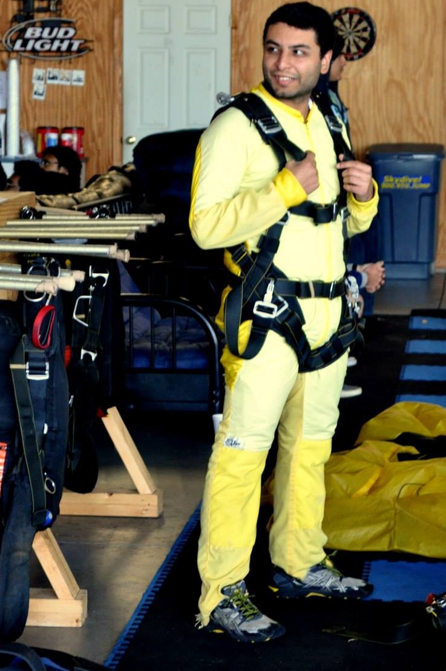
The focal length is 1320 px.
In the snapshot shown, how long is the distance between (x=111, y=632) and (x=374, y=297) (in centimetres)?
716

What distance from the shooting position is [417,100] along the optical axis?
40.6ft

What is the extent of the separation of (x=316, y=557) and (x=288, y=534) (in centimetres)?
14

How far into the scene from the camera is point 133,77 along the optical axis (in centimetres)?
1232

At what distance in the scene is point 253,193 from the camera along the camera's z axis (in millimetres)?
3655

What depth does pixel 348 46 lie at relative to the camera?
12184 mm

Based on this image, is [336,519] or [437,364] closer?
[336,519]

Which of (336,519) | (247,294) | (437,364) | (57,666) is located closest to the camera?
(57,666)

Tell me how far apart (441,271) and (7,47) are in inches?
179

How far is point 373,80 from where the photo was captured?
12332 mm

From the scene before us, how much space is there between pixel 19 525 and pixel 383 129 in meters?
9.76

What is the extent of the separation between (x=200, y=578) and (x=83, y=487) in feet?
1.62

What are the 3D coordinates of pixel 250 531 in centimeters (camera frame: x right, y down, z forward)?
(8, 57, 382)

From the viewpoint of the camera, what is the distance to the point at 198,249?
692 centimetres

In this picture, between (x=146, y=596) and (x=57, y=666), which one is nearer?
(x=57, y=666)

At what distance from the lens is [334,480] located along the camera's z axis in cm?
487

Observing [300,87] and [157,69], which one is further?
[157,69]

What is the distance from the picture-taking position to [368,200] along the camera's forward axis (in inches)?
158

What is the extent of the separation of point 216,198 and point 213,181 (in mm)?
48

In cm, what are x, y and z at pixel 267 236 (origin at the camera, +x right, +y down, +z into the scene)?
(13, -28, 377)

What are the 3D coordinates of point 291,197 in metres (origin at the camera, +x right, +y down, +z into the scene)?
(0.19, -0.38, 3.64)

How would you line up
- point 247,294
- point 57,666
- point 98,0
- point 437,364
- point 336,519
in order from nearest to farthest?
point 57,666 → point 247,294 → point 336,519 → point 437,364 → point 98,0

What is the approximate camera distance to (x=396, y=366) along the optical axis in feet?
26.1
